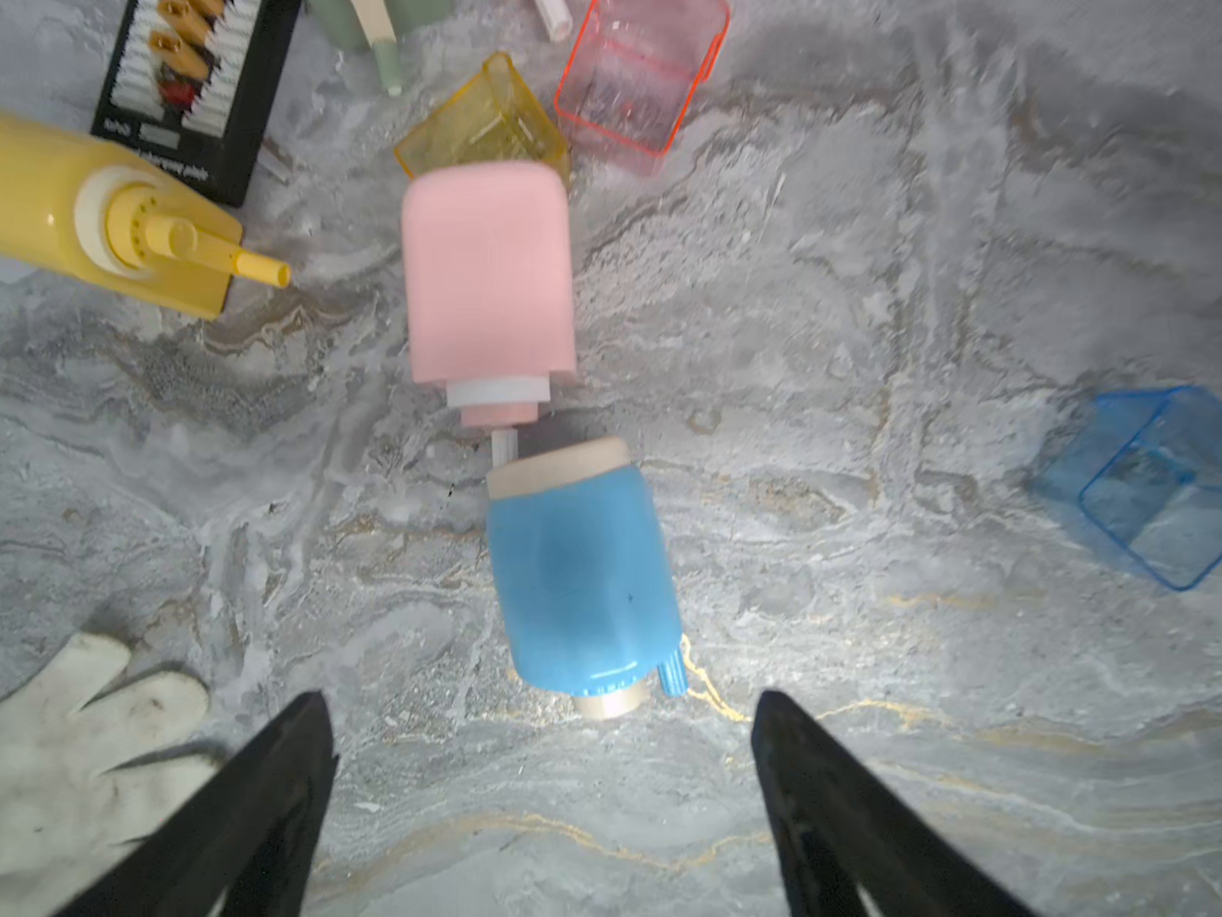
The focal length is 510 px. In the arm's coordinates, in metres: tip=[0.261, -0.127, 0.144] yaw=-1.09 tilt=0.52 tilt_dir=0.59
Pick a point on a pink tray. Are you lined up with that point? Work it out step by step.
Pink tray: at (639, 78)
Spot straight below the gripper: (556, 628)
Error right in the image ≈ 0.036 m
Error up in the image ≈ 0.206 m
Image right, in the arm's axes = (cos(yaw), sin(yaw)) = (cos(-1.09), sin(-1.09)) = (0.462, -0.887)
Image up, in the arm's axes = (-sin(yaw), cos(yaw)) = (0.887, 0.462)
Move = error right * image right + error up * image up = 0.036 * (0.462, -0.887) + 0.206 * (0.887, 0.462) = (0.199, 0.063) m
Target = tip + move = (0.261, -0.127) + (0.199, 0.063) = (0.460, -0.064) m
Distance to move = sqrt(0.199^2 + 0.063^2) = 0.209 m
Lined up (within 0.02 m)? 0.209 >= 0.02, so no
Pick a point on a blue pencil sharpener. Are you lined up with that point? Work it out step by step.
Blue pencil sharpener: at (582, 571)
Spot straight below the gripper: (556, 628)
Error right in the image ≈ 0.008 m
Error up in the image ≈ 0.015 m
Image right, in the arm's axes = (cos(yaw), sin(yaw)) = (cos(-1.09), sin(-1.09)) = (0.462, -0.887)
Image up, in the arm's axes = (-sin(yaw), cos(yaw)) = (0.887, 0.462)
Move = error right * image right + error up * image up = 0.008 * (0.462, -0.887) + 0.015 * (0.887, 0.462) = (0.017, 0.000) m
Target = tip + move = (0.261, -0.127) + (0.017, 0.000) = (0.278, -0.127) m
Distance to move = sqrt(0.017^2 + 0.000^2) = 0.017 m
Lined up (within 0.02 m)? 0.017 < 0.02, so yes
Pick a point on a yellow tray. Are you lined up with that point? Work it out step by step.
Yellow tray: at (486, 120)
Spot straight below the gripper: (556, 628)
Error right in the image ≈ -0.032 m
Error up in the image ≈ 0.187 m
Image right, in the arm's axes = (cos(yaw), sin(yaw)) = (cos(-1.09), sin(-1.09)) = (0.462, -0.887)
Image up, in the arm's axes = (-sin(yaw), cos(yaw)) = (0.887, 0.462)
Move = error right * image right + error up * image up = -0.032 * (0.462, -0.887) + 0.187 * (0.887, 0.462) = (0.151, 0.115) m
Target = tip + move = (0.261, -0.127) + (0.151, 0.115) = (0.412, -0.012) m
Distance to move = sqrt(0.151^2 + 0.115^2) = 0.190 m
Lined up (within 0.02 m)? 0.190 >= 0.02, so no
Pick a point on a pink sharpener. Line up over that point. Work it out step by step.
Pink sharpener: at (486, 269)
Spot straight below the gripper: (556, 628)
Error right in the image ≈ -0.021 m
Error up in the image ≈ 0.100 m
Image right, in the arm's axes = (cos(yaw), sin(yaw)) = (cos(-1.09), sin(-1.09)) = (0.462, -0.887)
Image up, in the arm's axes = (-sin(yaw), cos(yaw)) = (0.887, 0.462)
Move = error right * image right + error up * image up = -0.021 * (0.462, -0.887) + 0.100 * (0.887, 0.462) = (0.079, 0.065) m
Target = tip + move = (0.261, -0.127) + (0.079, 0.065) = (0.340, -0.062) m
Distance to move = sqrt(0.079^2 + 0.065^2) = 0.102 m
Already lined up (within 0.02 m)? 0.102 >= 0.02, so no
